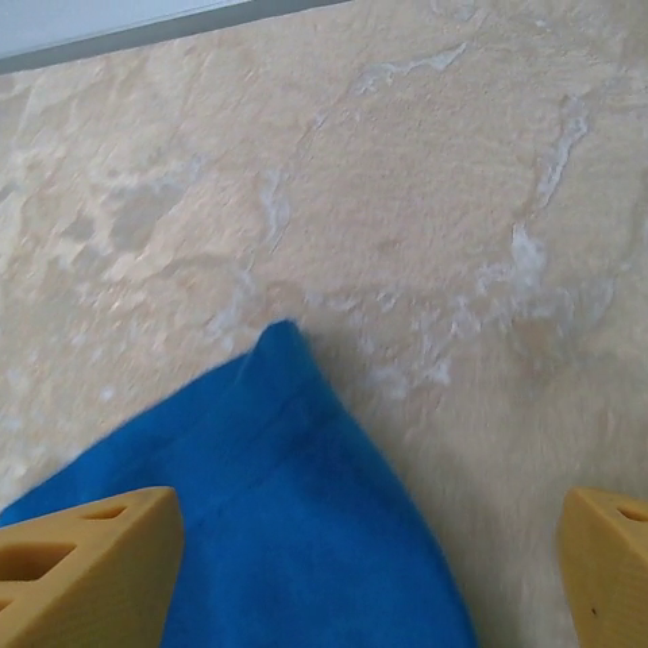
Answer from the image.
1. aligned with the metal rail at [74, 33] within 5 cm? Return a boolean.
false
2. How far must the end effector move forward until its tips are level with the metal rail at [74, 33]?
Only counting the approach direction, the metal rail at [74, 33] is forward of the fingertip plane by 9.8 cm.
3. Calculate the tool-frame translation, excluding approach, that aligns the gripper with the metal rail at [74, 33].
In gripper coordinates, pointing the fingers straight at the metal rail at [74, 33] calls for a shift of 8.3 cm left and 7.8 cm up.
